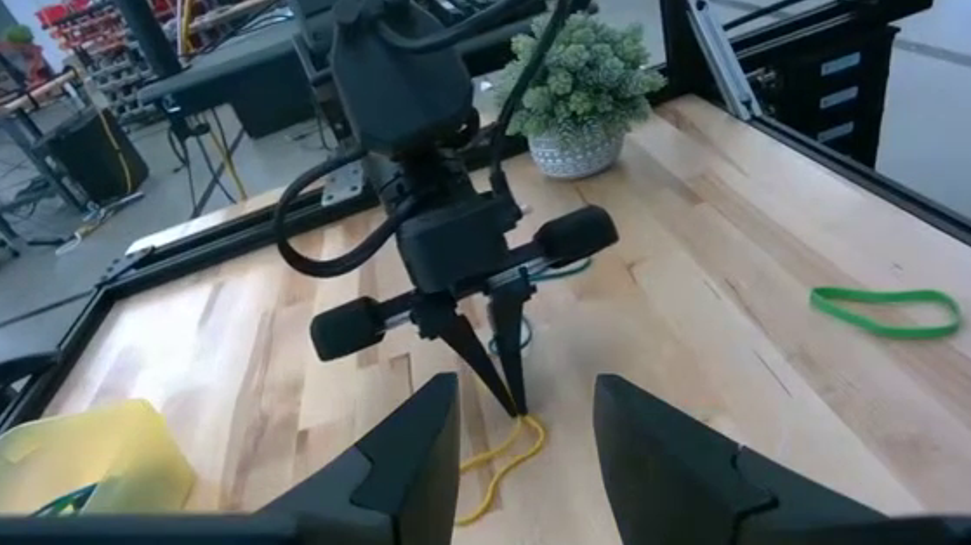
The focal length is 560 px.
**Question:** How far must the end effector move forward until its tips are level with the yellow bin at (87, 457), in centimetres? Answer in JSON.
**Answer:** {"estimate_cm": 23}

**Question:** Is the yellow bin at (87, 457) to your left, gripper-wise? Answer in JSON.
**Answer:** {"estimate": true}

